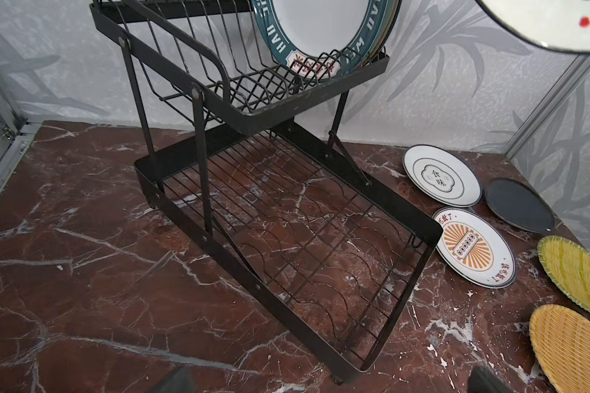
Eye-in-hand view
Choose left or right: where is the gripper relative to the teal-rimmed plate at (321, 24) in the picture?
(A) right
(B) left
(A) right
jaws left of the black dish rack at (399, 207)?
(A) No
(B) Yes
(B) Yes
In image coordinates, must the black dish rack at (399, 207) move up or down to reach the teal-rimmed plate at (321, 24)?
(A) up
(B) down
(A) up
